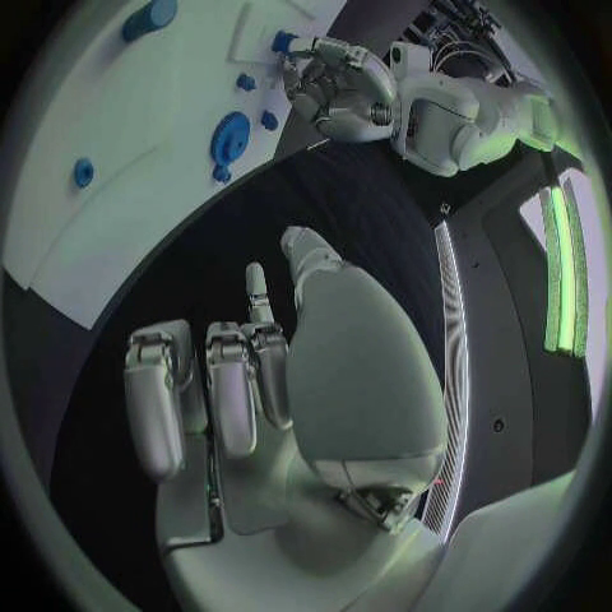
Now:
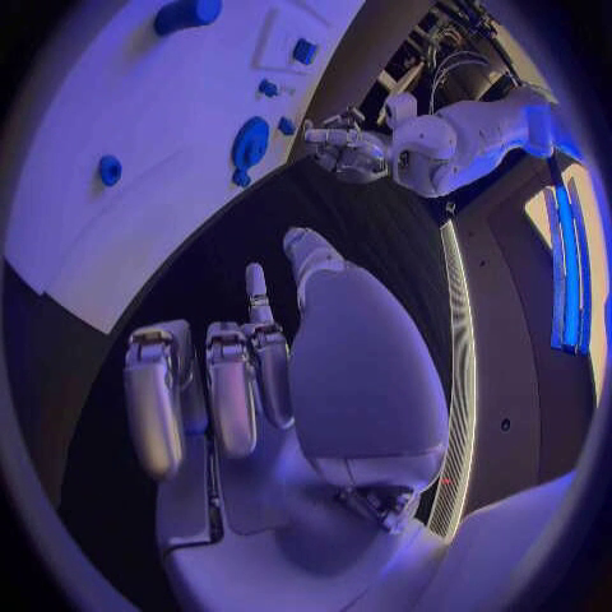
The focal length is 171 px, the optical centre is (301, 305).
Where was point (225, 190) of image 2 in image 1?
[205, 187]
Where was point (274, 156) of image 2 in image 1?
[257, 151]
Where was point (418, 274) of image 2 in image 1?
[412, 275]
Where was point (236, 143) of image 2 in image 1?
[215, 139]
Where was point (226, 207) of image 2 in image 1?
[208, 204]
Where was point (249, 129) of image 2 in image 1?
[228, 124]
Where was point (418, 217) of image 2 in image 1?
[412, 218]
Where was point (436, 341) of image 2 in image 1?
[430, 342]
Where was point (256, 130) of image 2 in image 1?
[236, 125]
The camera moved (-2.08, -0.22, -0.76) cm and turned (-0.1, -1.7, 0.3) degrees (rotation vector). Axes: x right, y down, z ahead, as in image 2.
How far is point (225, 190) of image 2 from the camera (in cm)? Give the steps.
Same point in image 1: (205, 187)
Lens distortion: too large to triangulate
Depth ≈ 20.9 cm
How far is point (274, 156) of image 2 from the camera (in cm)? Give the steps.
Same point in image 1: (257, 151)
Lens distortion: too large to triangulate
Depth ≈ 26.7 cm
